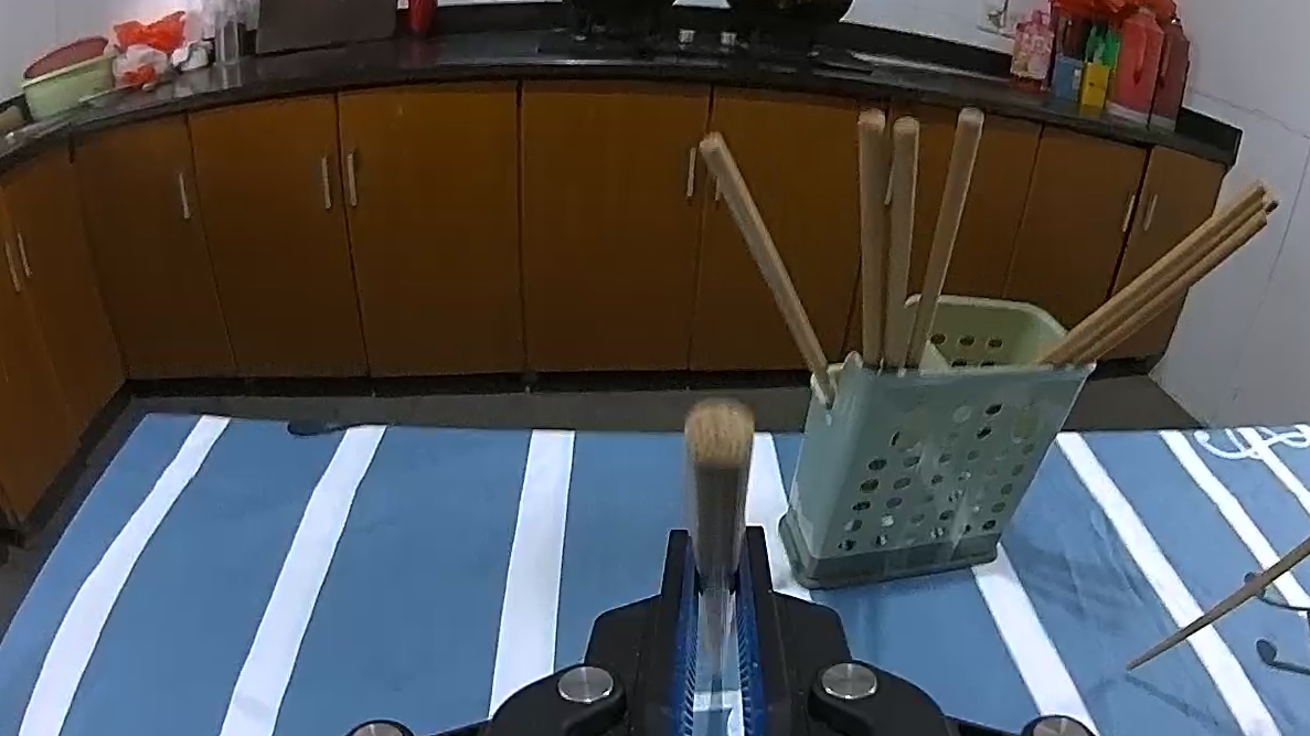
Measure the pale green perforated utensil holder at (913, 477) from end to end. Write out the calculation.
Actual size ≈ 17.7 cm
Edge pixels: (844, 585), (997, 300)
Apparent size = sqrt((997 - 844)^2 + (585 - 300)^2) = 323 px
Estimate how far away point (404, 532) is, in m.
0.355
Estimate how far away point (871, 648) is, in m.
0.326
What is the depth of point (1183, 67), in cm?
160.0
